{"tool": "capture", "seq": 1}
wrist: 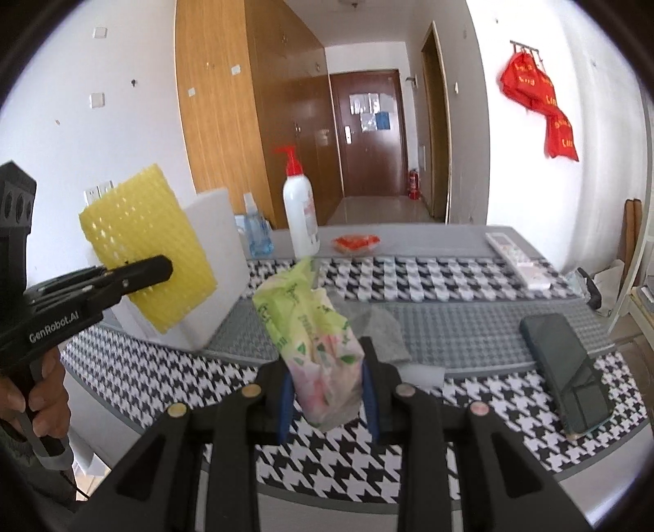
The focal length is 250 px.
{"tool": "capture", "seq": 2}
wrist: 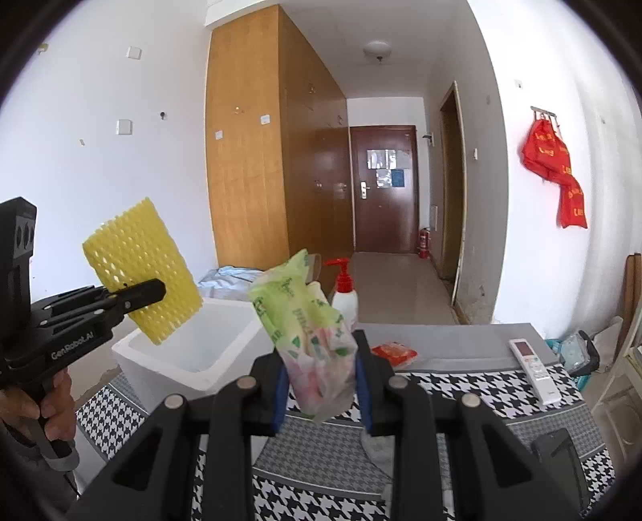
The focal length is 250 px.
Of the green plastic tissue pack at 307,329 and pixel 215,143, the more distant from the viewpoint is pixel 215,143.
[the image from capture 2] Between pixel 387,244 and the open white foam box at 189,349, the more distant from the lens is pixel 387,244.
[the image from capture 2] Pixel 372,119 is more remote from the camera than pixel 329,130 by 36.0 inches.
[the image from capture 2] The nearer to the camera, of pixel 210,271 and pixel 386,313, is pixel 210,271.
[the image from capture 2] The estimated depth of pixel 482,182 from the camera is 51.2 inches.
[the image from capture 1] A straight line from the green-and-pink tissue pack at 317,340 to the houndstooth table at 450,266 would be 13.2 inches long.
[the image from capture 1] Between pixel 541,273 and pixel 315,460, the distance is 15.5 inches.
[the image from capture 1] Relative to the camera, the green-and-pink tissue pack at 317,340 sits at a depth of 4.1 inches.
